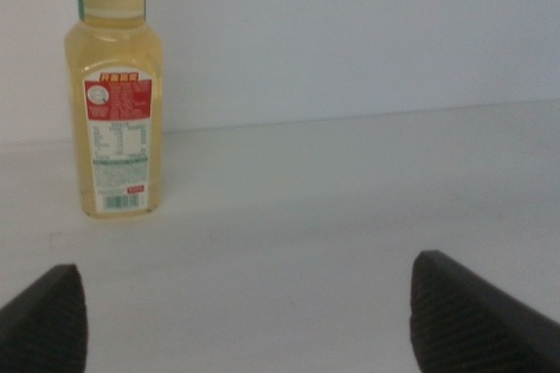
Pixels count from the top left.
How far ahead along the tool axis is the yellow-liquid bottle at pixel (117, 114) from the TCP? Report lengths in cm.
24.0 centimetres
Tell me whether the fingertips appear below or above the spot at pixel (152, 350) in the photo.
Above
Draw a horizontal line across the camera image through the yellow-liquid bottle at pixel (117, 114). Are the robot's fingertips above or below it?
Below
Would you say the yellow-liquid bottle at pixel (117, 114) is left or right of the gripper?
Left
